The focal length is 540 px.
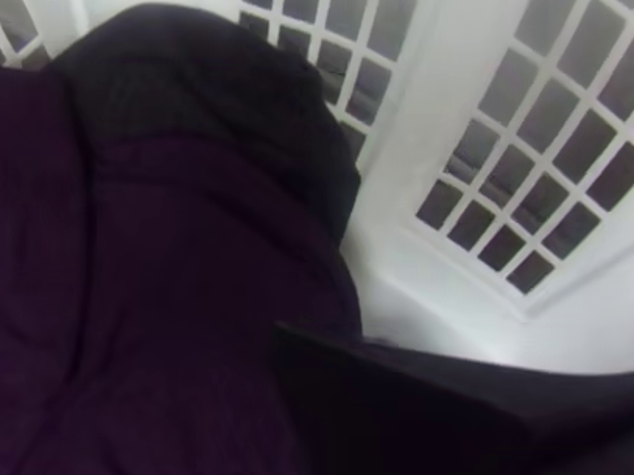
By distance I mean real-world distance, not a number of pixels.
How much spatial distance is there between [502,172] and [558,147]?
0.108ft

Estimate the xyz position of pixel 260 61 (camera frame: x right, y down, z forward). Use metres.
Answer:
(-0.023, -0.081, 0.241)

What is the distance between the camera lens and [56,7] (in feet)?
0.70

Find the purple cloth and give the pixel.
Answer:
(181, 321)

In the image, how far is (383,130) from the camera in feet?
0.84

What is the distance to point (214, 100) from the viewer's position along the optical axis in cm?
23.0

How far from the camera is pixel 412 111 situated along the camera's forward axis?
24.2cm

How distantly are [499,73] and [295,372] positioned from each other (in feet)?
0.52

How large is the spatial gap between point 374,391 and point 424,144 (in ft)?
0.61

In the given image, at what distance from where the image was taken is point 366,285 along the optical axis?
33.8 cm

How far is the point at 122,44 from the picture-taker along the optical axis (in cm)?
22.3

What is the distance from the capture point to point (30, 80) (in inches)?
7.69

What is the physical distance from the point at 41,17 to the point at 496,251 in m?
0.25

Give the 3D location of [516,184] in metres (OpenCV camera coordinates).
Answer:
(0.096, -0.022, 0.240)

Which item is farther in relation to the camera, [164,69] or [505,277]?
[505,277]

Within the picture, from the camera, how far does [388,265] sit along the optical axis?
31.8 centimetres

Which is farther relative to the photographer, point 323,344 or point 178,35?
point 178,35

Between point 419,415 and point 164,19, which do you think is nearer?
point 419,415
